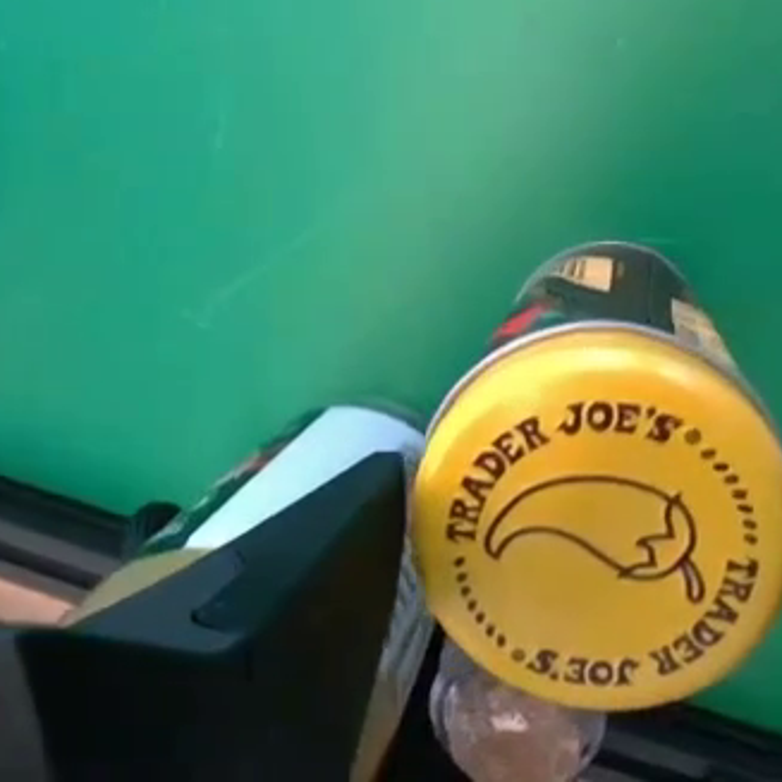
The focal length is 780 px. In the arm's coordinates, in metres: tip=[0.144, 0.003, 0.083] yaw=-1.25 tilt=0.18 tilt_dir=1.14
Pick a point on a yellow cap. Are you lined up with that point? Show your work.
Yellow cap: at (603, 546)
Going straight down, the gripper lands at: (580, 493)
Gap right in the picture ≈ 0.004 m
Gap up in the picture ≈ 0.002 m
Picture right, in the arm's axes = (cos(yaw), sin(yaw)) = (cos(-1.25), sin(-1.25)) = (0.315, -0.949)
Picture up, in the arm's axes = (-sin(yaw), cos(yaw)) = (0.949, 0.315)
Move = gap right * picture right + gap up * picture up = 0.004 * (0.315, -0.949) + 0.002 * (0.949, 0.315) = (0.003, -0.003) m
Target = tip + move = (0.144, 0.003) + (0.003, -0.003) = (0.147, 0.000) m
Length of the move = sqrt(0.003^2 + (-0.003)^2) = 0.004 m
Lined up (within 0.02 m)? 0.004 < 0.02, so yes
